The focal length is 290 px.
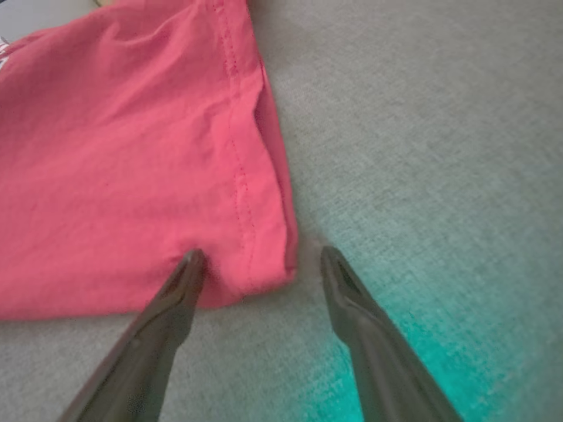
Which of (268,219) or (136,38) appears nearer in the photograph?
(268,219)

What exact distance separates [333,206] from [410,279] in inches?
1.34

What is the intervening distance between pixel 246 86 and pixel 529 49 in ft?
0.41

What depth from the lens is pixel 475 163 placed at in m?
0.11

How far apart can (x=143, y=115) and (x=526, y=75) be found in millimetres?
168

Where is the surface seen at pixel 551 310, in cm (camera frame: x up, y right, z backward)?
(-2.7, 7.4, -8.0)

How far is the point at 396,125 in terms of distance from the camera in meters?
0.12

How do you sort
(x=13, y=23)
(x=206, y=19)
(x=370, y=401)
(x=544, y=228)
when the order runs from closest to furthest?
(x=370, y=401), (x=544, y=228), (x=206, y=19), (x=13, y=23)

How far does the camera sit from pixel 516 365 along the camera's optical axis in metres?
0.08

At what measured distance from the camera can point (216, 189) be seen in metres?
0.11

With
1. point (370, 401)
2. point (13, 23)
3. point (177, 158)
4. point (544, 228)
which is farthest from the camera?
point (13, 23)

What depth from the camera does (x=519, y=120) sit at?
11.3 centimetres

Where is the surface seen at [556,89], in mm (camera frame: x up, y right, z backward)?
(47, 106, -119)

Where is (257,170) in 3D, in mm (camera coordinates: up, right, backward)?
(15, -9, -112)

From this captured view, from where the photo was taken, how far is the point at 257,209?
0.10 metres

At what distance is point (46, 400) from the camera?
0.08 m

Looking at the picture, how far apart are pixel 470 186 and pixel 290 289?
69mm

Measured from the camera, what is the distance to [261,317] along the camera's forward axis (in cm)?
8.8

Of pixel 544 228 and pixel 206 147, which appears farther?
pixel 206 147

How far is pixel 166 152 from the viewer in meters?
0.12

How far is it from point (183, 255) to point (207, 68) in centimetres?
10.1

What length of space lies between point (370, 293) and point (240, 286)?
0.133ft
